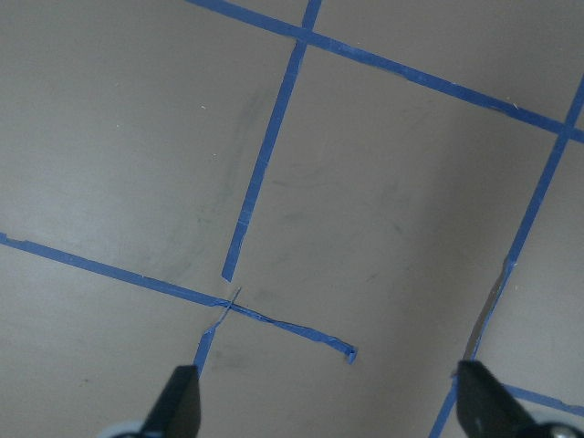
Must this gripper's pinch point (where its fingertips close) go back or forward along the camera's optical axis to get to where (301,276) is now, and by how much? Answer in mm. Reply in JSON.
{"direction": "forward", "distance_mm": 215}

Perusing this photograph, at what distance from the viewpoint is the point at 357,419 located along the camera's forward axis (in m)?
0.404

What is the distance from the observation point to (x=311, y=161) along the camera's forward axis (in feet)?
1.170

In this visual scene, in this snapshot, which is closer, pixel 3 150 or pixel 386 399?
pixel 3 150

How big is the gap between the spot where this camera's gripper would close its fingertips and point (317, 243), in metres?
0.214

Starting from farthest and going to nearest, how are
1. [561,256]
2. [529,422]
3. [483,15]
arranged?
[561,256] > [483,15] > [529,422]

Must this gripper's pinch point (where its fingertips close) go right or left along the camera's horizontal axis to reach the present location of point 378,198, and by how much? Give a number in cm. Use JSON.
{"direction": "right", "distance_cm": 6.1}

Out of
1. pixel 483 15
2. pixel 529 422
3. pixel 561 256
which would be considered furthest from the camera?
pixel 561 256

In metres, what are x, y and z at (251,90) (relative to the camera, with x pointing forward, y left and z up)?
(0.345, 0.034, 0.106)

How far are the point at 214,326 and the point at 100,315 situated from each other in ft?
0.334

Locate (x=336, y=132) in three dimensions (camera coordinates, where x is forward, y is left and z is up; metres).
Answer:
(0.353, -0.036, 0.073)

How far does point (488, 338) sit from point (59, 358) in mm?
394

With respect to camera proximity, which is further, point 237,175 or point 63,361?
point 63,361

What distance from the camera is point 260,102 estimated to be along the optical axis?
13.64 inches

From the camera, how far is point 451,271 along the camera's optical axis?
379mm

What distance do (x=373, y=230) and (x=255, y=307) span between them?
0.410 ft

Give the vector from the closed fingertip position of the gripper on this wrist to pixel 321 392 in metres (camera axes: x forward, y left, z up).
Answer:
(0.237, -0.014, -0.104)

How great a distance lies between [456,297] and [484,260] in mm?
42

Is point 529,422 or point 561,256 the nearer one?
point 529,422

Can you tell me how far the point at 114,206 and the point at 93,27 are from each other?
14.3cm

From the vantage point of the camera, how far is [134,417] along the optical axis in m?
0.398

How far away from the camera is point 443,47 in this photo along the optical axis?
0.342 meters

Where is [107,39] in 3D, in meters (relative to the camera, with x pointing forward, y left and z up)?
(0.334, 0.147, 0.143)

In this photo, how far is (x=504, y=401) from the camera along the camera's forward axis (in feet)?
0.381

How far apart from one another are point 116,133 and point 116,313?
15.8 cm

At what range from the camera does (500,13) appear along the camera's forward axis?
0.338m

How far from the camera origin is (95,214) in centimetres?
36.1
